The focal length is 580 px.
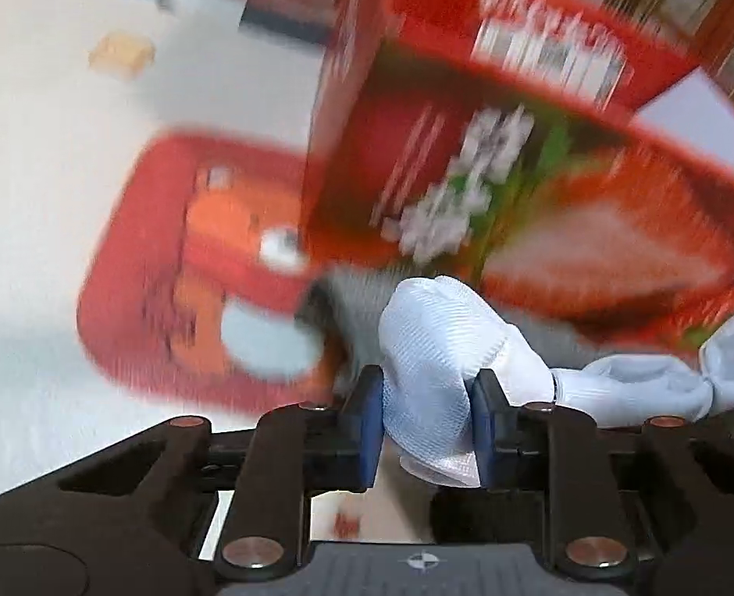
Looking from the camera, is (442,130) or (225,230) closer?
(442,130)

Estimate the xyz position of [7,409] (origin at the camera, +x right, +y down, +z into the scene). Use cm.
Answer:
(-13.4, 4.4, 18.4)

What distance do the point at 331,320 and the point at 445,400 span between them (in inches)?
5.00

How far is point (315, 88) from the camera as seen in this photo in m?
0.397

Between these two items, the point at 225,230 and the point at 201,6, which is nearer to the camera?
the point at 225,230

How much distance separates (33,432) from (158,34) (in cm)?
31.2

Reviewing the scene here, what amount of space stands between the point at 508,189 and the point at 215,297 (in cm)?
13.9

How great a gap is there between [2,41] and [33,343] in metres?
0.245

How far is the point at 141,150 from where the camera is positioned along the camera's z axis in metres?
0.296

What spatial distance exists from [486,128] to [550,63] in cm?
24.2

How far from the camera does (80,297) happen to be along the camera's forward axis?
0.746 feet

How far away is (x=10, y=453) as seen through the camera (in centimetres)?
17.5

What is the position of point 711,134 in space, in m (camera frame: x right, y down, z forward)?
(0.261, -0.120, 0.374)

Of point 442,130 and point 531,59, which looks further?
point 531,59

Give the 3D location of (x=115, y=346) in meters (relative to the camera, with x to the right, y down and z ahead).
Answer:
(-0.101, 0.021, 0.220)

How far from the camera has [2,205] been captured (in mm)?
238

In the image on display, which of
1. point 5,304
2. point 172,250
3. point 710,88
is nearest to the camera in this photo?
point 5,304

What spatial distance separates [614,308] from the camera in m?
0.312

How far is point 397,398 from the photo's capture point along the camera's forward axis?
5.74 inches

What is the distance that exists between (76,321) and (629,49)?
43.3cm

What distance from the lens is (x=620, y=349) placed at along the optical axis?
33.1cm

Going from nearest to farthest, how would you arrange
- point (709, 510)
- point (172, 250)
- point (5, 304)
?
1. point (709, 510)
2. point (5, 304)
3. point (172, 250)

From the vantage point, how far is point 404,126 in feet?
0.749
